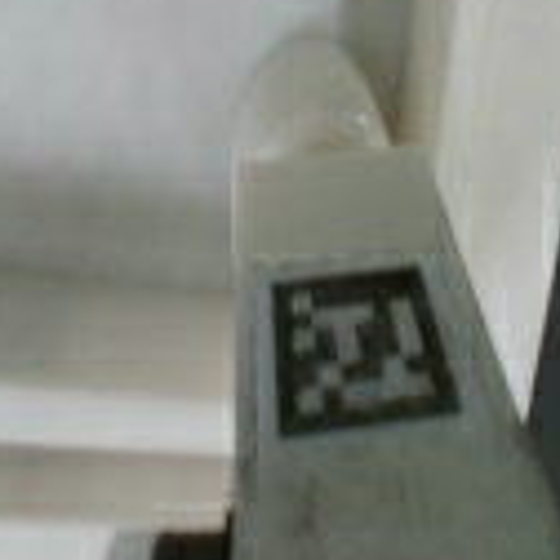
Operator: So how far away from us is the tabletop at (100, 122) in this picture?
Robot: ~5.6in.
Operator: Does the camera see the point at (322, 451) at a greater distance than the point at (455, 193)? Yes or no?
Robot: No.
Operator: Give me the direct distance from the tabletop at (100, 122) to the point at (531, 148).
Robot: ~3.3in.
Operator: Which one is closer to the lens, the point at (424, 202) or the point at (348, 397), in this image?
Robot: The point at (348, 397).
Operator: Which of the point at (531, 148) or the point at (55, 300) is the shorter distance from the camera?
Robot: The point at (531, 148).
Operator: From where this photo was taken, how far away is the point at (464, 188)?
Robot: ~5.0in.
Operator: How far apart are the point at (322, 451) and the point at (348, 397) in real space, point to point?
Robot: ~0.2in.
